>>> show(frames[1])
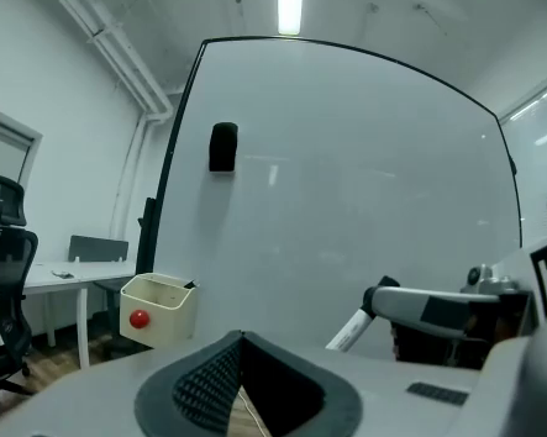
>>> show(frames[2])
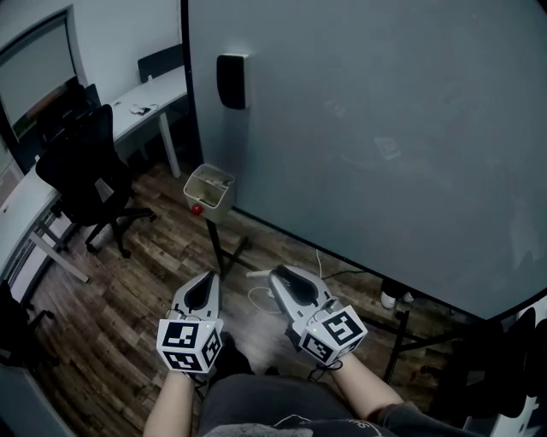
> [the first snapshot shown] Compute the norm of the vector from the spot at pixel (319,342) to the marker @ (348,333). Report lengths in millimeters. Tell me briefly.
About 247 millimetres apart.
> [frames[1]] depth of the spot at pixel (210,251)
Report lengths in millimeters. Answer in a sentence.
It's roughly 354 millimetres from the lens.
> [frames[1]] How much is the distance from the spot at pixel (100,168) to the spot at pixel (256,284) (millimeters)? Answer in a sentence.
The distance is about 2262 millimetres.
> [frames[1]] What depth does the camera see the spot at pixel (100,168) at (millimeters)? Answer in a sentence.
It's 1495 millimetres away.
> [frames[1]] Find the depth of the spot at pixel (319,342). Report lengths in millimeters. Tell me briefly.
Maybe 334 millimetres.
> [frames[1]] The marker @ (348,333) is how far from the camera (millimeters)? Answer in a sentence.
The camera is 142 millimetres from the marker @ (348,333).
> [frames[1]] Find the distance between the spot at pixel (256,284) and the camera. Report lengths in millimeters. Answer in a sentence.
It's 347 millimetres away.
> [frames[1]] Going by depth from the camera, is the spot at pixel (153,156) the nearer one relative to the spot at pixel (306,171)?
no
